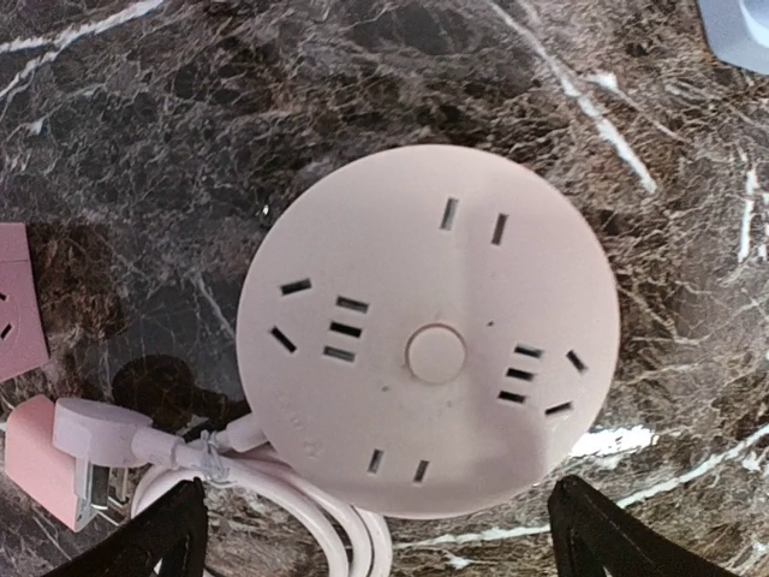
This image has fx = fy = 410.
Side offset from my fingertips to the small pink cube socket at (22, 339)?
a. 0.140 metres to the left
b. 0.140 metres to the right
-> a
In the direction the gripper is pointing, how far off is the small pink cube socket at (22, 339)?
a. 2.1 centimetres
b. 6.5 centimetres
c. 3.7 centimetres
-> c
